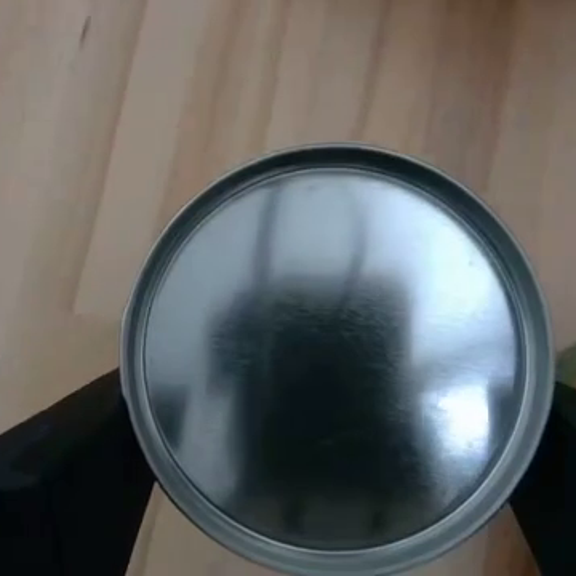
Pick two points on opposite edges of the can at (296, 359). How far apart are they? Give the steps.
Physical size ≈ 6.8 cm
Edges: (122, 359), (552, 359)
Size in the image = 552 - 122 = 430 px
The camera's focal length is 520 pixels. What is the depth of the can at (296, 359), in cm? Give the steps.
Depth = focal length × physical size / size in the image = 520 × 6.8 / 430 = 8.2 cm
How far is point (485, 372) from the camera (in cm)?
8.0
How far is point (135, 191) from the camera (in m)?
0.192
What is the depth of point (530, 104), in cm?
19.0
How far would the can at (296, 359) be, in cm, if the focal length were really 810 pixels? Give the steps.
Depth = focal length × physical size / size in the image = 810 × 6.8 / 430 = 12.8 cm
